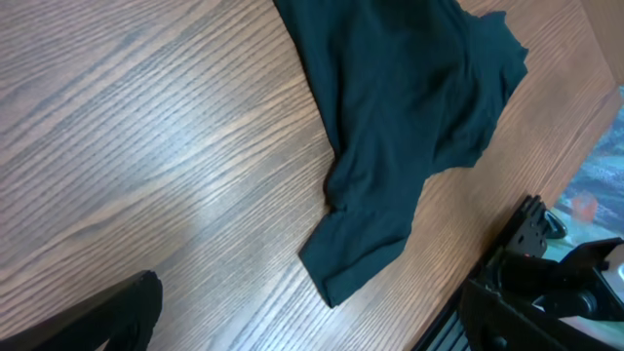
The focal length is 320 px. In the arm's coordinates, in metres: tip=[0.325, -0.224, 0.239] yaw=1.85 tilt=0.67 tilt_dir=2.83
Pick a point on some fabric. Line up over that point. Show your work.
Fabric: at (414, 67)
Where the gripper would land: (211, 227)
Gap right in the image ≈ 0.267 m
Gap up in the image ≈ 0.219 m
Image right, in the arm's axes = (cos(yaw), sin(yaw)) = (cos(1.85), sin(1.85)) = (-0.276, 0.961)
Image up, in the arm's axes = (-sin(yaw), cos(yaw)) = (-0.961, -0.276)
Move = gap right * image right + gap up * image up = 0.267 * (-0.276, 0.961) + 0.219 * (-0.961, -0.276) = (-0.284, 0.196) m
Goal = tip + move = (0.325, -0.224) + (-0.284, 0.196) = (0.041, -0.028) m
Distance to move = sqrt((-0.284)^2 + 0.196^2) = 0.345 m
Lined up before the move (within 0.02 m)? 0.345 >= 0.02, so no
